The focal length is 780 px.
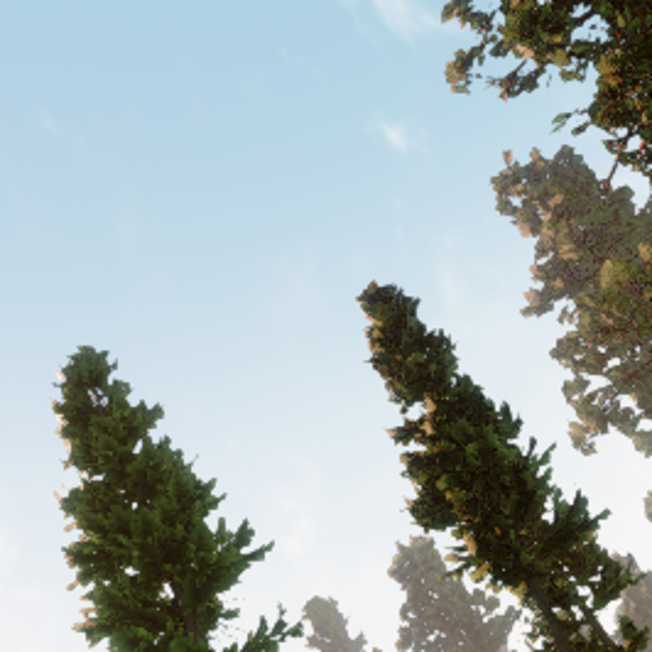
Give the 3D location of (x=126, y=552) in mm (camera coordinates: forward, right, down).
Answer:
(19894, -4994, 5857)

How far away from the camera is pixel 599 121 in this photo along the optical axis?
28445 mm

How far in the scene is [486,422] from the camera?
24362 mm

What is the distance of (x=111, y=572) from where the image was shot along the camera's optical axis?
2099 centimetres

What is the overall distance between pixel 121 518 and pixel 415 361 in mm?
10494

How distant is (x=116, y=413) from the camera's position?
73.6ft

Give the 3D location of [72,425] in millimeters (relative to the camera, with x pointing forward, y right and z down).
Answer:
(24277, -7476, 3175)

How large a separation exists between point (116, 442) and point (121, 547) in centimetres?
325

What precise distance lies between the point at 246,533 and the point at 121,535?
324cm

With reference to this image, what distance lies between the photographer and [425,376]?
83.9 ft

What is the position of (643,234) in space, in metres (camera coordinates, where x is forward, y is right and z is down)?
(70.02, 28.84, -7.95)

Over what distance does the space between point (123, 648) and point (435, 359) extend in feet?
44.9

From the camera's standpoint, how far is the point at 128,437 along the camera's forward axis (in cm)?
2283

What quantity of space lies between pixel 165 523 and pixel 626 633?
16.9 metres

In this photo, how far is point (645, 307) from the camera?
6118 cm

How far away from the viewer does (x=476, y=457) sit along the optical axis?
78.3ft

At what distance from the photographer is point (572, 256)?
7079cm
